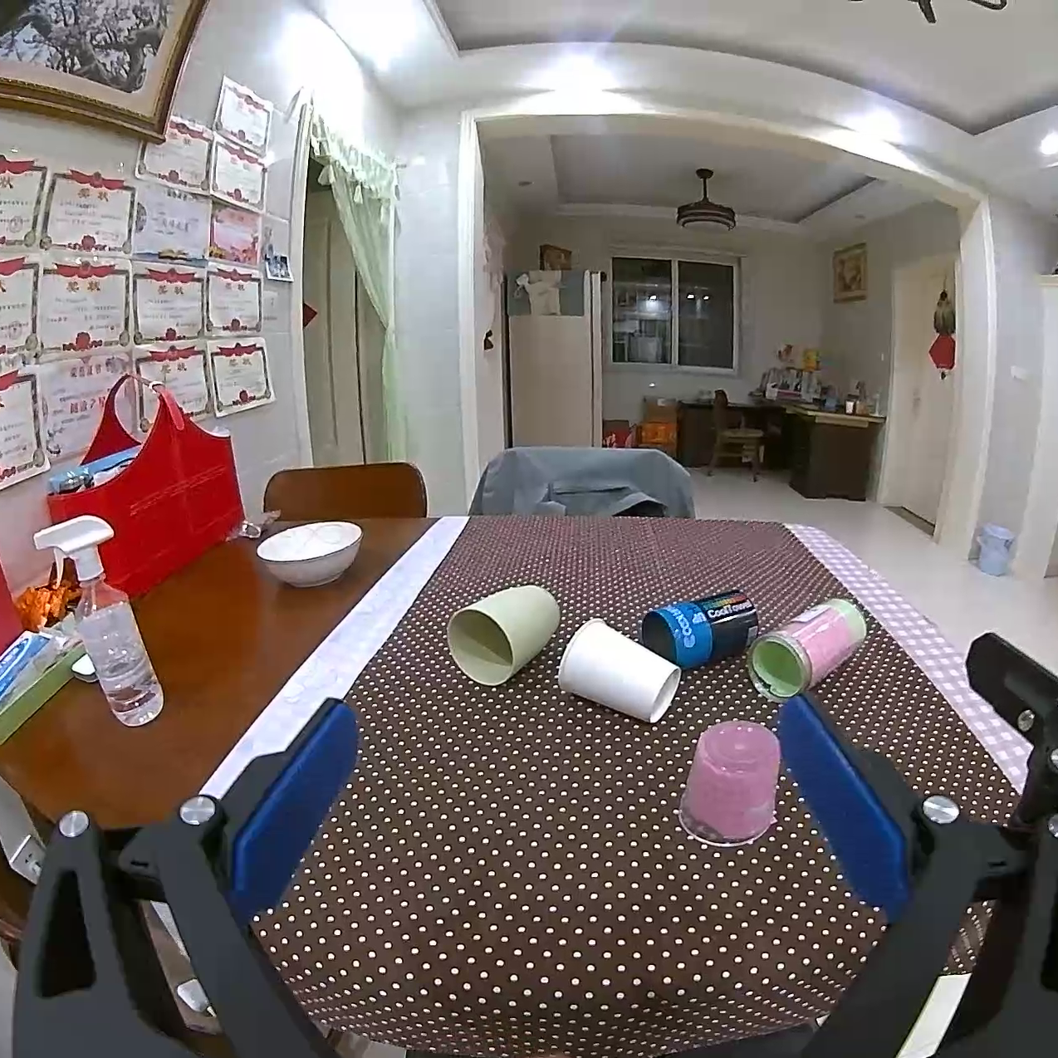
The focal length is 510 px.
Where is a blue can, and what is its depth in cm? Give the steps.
Position in the image: (700, 628)
Opposite edges: (693, 600), (707, 663)
Size in the image = √((707 - 693)² + (663 - 600)²) = 65 px
Physical size ≈ 6.3 cm
Depth = focal length × physical size / size in the image = 510 × 6.3 / 65 = 49.4 cm
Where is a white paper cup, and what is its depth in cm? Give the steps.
Position in the image: (619, 683)
Opposite edges: (606, 707), (632, 640)
Size in the image = √((632 - 606)² + (707 - 640)²) = 72 px
Physical size ≈ 6.0 cm
Depth = focal length × physical size / size in the image = 510 × 6.0 / 72 = 42.5 cm
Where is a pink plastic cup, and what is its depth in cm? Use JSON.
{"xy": [731, 783], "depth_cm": 27.7}
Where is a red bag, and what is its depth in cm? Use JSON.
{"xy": [148, 503], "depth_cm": 64.5}
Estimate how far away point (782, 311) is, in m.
4.52
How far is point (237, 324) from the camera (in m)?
1.08
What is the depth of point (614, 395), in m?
5.04
